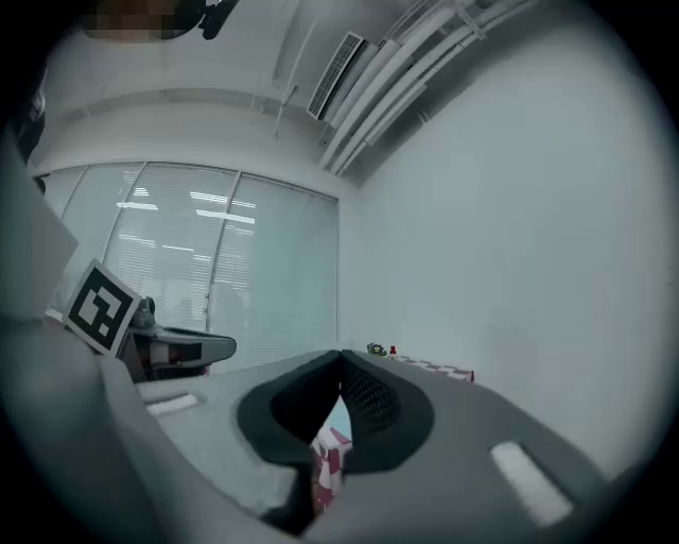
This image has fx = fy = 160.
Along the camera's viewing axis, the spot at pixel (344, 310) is 1435 millimetres out.
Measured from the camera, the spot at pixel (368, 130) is 1181 millimetres away.
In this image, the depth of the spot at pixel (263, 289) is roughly 1171 millimetres.
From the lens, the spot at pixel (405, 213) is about 1169 millimetres away.
